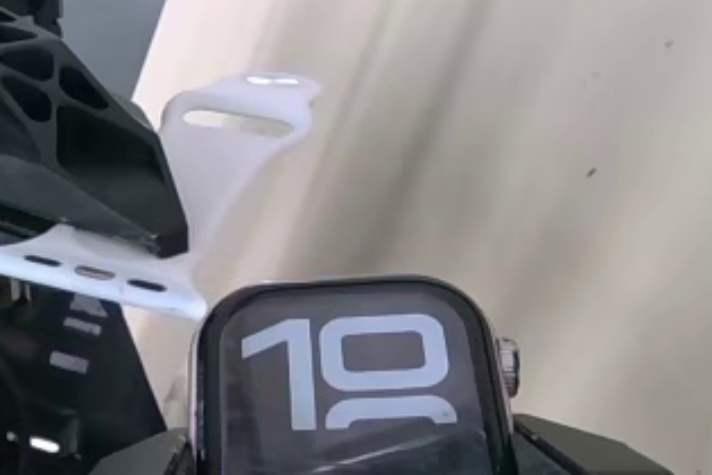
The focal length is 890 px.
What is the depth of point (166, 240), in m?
0.112
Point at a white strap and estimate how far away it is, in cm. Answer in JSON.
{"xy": [100, 261], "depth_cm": 11.2}
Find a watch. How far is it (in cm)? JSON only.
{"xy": [358, 442], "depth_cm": 9.5}
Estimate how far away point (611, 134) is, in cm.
19.1
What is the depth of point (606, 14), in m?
0.203
